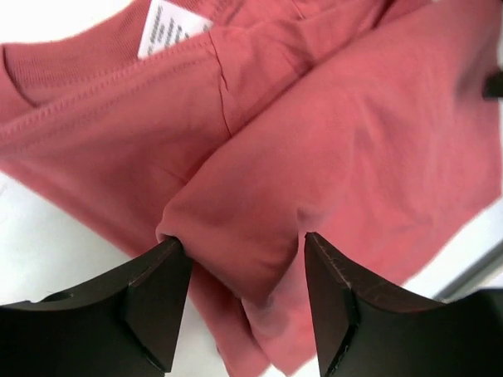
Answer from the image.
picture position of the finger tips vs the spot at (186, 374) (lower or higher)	higher
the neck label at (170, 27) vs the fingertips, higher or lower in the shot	higher
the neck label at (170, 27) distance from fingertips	3.9 inches
